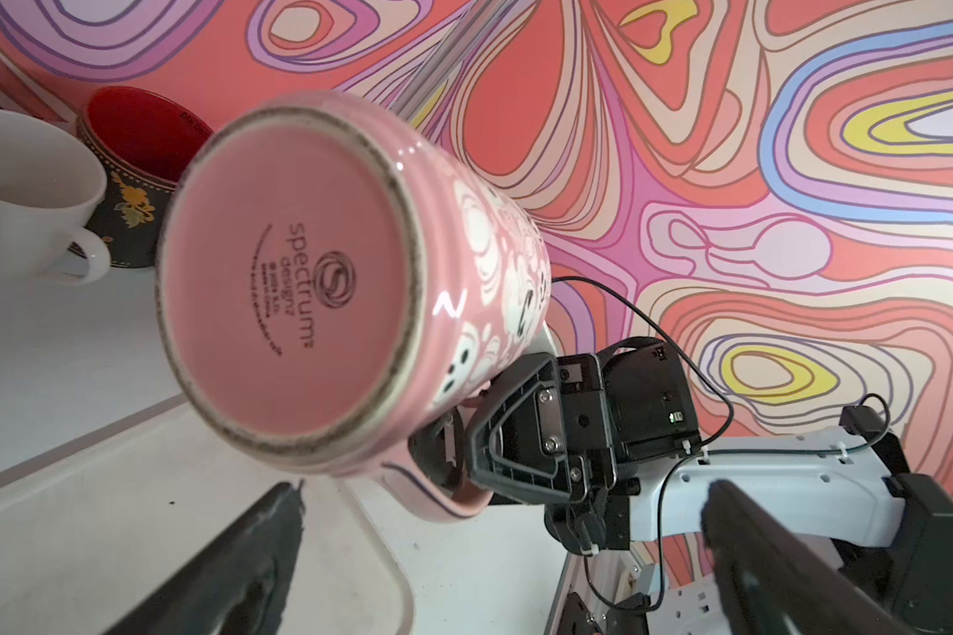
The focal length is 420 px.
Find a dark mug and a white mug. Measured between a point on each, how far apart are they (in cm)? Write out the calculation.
Dark mug: pixel (143, 135), depth ≈ 39.3 cm
White mug: pixel (0, 174), depth ≈ 28.9 cm
Gap in the image plane ≈ 5.6 cm
Depth gap = 39.3 - 28.9 = 10.4 cm
Straight-line distance = sqrt(gap in the image plane^2 + depth gap^2) = sqrt(5.6^2 + 10.4^2) = 11.8 cm
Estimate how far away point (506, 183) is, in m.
0.76
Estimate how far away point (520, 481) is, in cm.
18.8
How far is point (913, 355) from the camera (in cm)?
57.3
